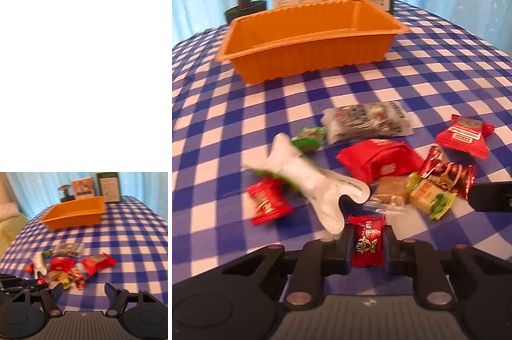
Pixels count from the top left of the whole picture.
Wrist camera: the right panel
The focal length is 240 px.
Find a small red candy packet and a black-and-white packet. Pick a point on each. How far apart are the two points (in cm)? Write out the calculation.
Small red candy packet: at (368, 241), depth ≈ 13.5 cm
Black-and-white packet: at (366, 122), depth ≈ 22.7 cm
Gap across the image ≈ 8.7 cm
Depth gap = 22.7 - 13.5 = 9.2 cm
Straight-line distance = sqrt(gap across the image^2 + depth gap^2) = sqrt(8.7^2 + 9.2^2) = 12.7 cm
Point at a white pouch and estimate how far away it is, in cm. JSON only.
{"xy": [311, 174], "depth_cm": 18.2}
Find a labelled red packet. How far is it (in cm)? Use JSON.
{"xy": [464, 136], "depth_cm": 21.3}
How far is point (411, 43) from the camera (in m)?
0.413
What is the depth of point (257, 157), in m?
0.222
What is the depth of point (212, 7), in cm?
62.5
